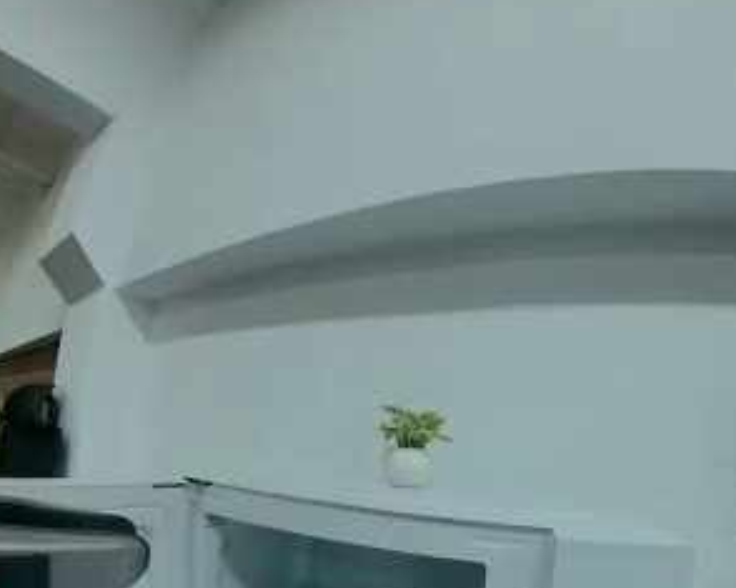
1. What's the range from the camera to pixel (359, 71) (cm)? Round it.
92 cm or so.
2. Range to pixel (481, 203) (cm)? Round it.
66 cm from the camera.
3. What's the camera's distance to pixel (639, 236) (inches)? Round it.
I'd estimate 24 in.
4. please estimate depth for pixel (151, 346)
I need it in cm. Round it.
Estimated at 125 cm.
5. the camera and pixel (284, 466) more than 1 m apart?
nope
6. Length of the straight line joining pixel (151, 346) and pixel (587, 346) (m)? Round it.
It's about 1.31 m.
